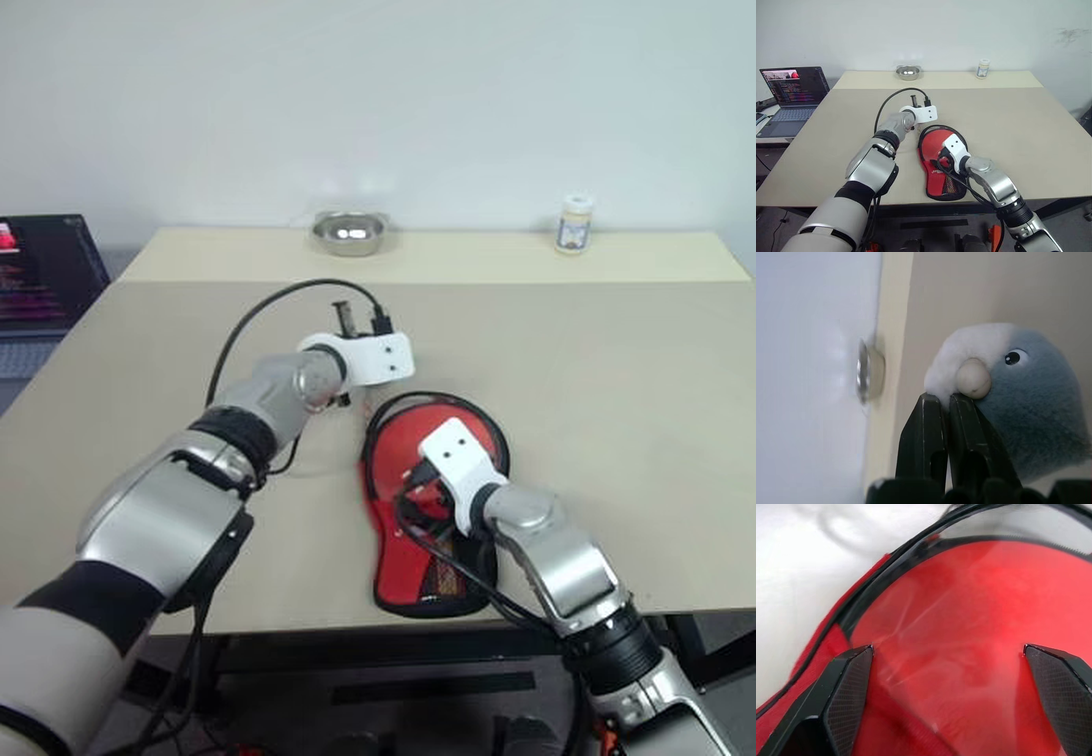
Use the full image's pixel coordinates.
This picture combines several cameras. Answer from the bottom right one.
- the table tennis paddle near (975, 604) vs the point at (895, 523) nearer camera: the table tennis paddle near (975, 604)
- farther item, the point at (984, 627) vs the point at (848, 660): the point at (984, 627)
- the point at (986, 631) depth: 11.0 cm
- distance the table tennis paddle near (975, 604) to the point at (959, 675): 3.7 cm
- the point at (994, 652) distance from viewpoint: 10.6 cm
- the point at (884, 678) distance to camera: 9.6 cm
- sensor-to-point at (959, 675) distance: 10.0 cm
